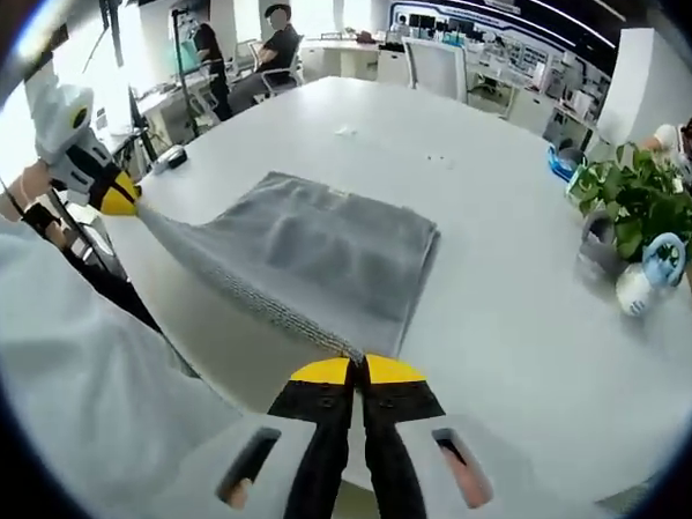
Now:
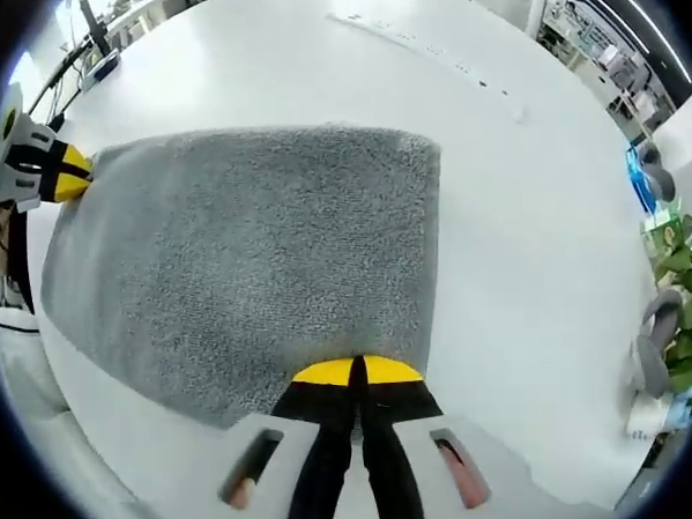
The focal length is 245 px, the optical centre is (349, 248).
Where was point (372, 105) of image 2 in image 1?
[383, 182]
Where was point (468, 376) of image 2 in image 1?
[454, 261]
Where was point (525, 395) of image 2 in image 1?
[490, 271]
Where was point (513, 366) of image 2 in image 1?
[475, 258]
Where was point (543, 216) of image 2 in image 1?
[469, 205]
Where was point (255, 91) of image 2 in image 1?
[330, 181]
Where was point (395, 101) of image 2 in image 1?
[392, 178]
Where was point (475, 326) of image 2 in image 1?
[448, 244]
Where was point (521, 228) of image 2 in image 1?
[458, 211]
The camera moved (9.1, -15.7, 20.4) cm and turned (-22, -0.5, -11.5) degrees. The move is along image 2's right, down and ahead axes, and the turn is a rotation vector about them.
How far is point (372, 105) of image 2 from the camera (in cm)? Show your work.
Match in image 1: (383, 182)
Lens distortion: too large to triangulate
Estimated depth: about 17.2 cm
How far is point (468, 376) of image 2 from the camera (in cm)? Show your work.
Match in image 1: (454, 261)
Lens distortion: too large to triangulate
Estimated depth: about 12.3 cm
